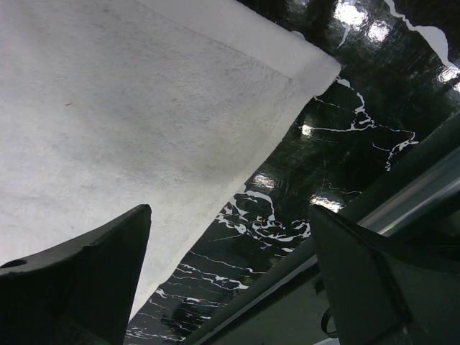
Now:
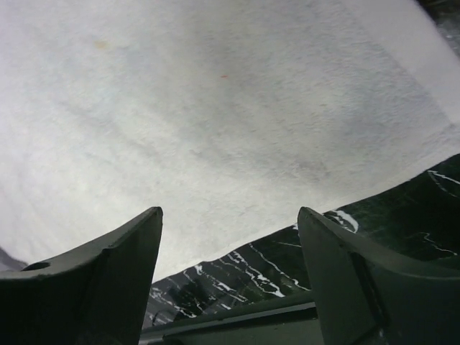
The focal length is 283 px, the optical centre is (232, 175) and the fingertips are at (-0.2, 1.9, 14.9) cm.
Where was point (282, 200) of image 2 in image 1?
[189, 203]
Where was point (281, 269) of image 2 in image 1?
[231, 263]
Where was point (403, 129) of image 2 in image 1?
[249, 98]
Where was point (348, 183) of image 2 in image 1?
[234, 165]
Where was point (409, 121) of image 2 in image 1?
[250, 88]
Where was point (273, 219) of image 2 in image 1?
[194, 221]
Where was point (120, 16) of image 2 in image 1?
out of view
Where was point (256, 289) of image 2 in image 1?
[221, 290]
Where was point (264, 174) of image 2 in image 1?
[158, 186]
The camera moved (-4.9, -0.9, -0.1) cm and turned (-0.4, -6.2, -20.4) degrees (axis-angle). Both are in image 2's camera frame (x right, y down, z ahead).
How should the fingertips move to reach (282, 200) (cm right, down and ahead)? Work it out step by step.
In image 1: (189, 203)
Lens distortion: small
With the camera's turn undone = (189, 203) rotated by (0.4, 6.2, 20.4) degrees = (213, 190)
Disparity in x = 213 - 282 = -69 px
Pixels from centre = 213 - 232 = -19 px
Depth = (focal length * move right - pixels from centre * move ahead) / disparity = (283 * (-4.9) - (-19) * (-0.1)) / (-69) = (-1386.7 - 1.9) / (-69) = -1388.6 / (-69) = 20.1 cm
Right of the camera = (x - centre x) * depth / focal length = (282 - 232) * 20.1 / 283 = 3.6 cm
Down from the camera = (y - centre y) * depth / focal length = (200 - 175) * 20.1 / 283 = 1.8 cm
From the fingertips = (right, down, depth) - fingertips = (3.6, 1.8, 20.1) - (-0.2, 1.9, 14.9) = (3.8, -0.1, 5.2) cm
Between the fingers? no
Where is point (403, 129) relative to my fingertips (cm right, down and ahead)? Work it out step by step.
In image 1: (249, 98)
Lens distortion: small
With the camera's turn undone = (249, 98) rotated by (0.4, 6.2, 20.4) degrees = (306, 111)
Disparity in x = 306 - 403 = -97 px
Pixels from centre = 306 - 232 = 74 px
Depth = (focal length * move right - pixels from centre * move ahead) / disparity = (283 * (-4.9) - 74 * (-0.1)) / (-97) = (-1386.7 - (-7.4)) / (-97) = -1379.3 / (-97) = 14.2 cm
Right of the camera = (x - centre x) * depth / focal length = (403 - 232) * 14.2 / 283 = 8.6 cm
Down from the camera = (y - centre y) * depth / focal length = (129 - 175) * 14.2 / 283 = -2.3 cm
From the fingertips = (right, down, depth) - fingertips = (8.6, -2.3, 14.2) - (-0.2, 1.9, 14.9) = (8.8, -4.2, -0.7) cm
Between the fingers? no
